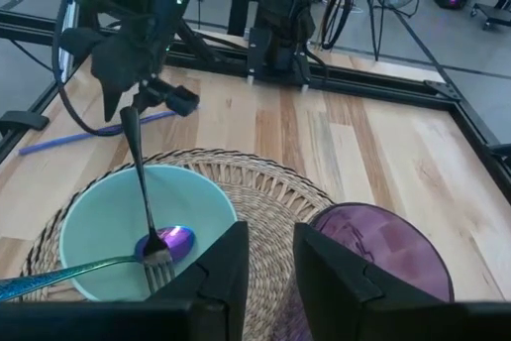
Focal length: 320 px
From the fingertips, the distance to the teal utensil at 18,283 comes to 19.0 centimetres.
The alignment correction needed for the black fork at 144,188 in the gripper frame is 10.7 centimetres left and 6.3 centimetres down.
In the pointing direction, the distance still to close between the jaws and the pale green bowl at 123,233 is 18.4 centimetres.
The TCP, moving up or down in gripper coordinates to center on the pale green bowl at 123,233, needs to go 10.5 centimetres down.
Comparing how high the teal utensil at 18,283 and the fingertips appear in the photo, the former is lower.
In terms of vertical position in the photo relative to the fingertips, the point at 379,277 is further down.
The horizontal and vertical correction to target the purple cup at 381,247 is 8.6 centimetres right and 6.2 centimetres down.
